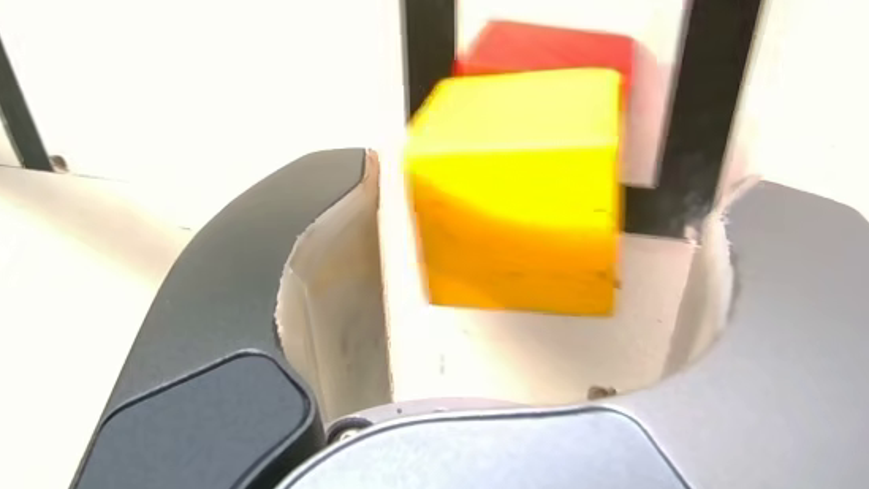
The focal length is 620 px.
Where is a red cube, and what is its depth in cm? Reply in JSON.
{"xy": [551, 51], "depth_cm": 16.7}
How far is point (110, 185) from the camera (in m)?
0.273
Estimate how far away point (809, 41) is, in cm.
15.7
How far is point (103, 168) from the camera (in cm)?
26.8
